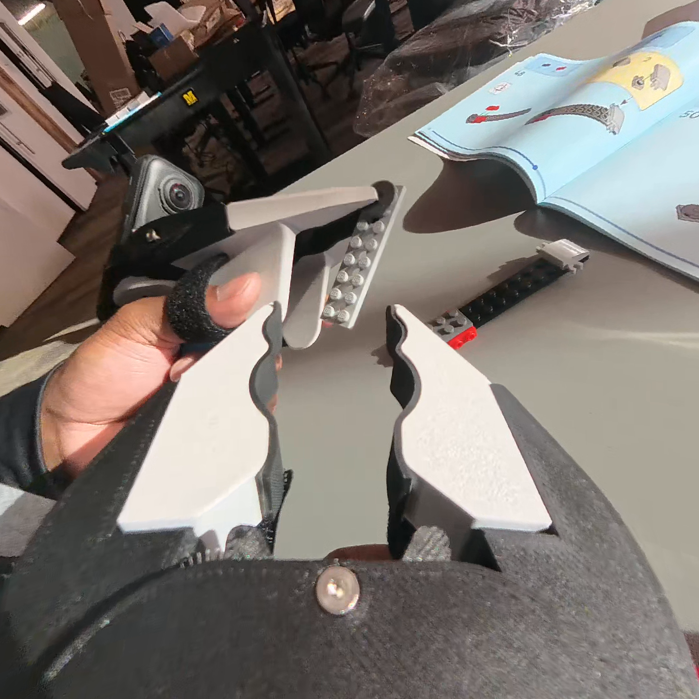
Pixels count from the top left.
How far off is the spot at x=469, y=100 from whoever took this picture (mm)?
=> 348 millimeters
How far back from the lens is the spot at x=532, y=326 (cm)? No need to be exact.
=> 19 centimeters
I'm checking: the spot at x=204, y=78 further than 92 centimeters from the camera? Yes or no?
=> Yes
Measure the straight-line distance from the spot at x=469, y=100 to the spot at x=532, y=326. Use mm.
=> 278 millimeters
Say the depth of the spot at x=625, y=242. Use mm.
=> 192 millimeters
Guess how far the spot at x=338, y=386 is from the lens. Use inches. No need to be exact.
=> 9 inches
